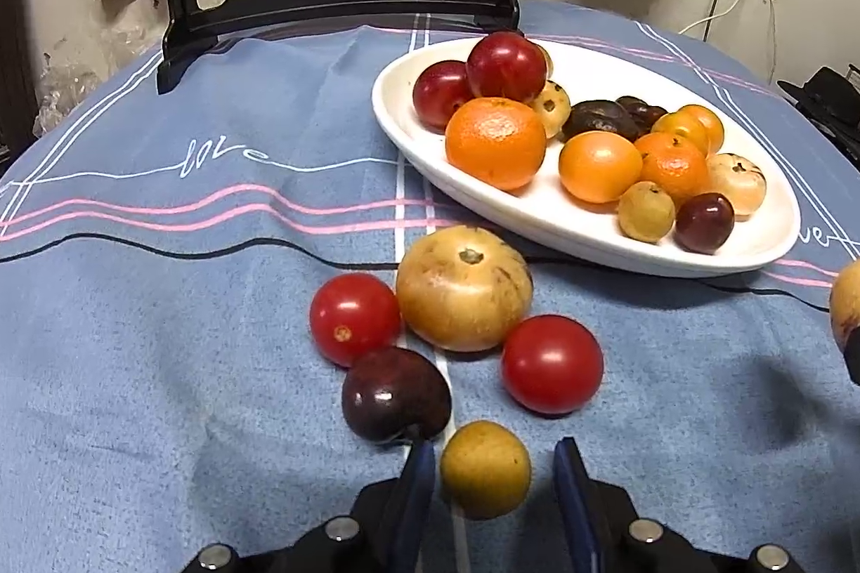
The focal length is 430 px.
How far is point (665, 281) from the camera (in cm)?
18.4
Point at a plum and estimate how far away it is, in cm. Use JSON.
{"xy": [395, 397], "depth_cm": 11.3}
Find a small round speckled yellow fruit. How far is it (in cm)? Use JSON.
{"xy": [485, 464], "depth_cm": 10.8}
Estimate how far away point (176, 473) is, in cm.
10.1
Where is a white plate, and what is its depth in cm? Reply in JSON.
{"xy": [540, 214], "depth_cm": 14.3}
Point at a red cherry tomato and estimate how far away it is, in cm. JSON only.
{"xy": [552, 366], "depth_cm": 12.7}
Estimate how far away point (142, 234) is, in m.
0.15
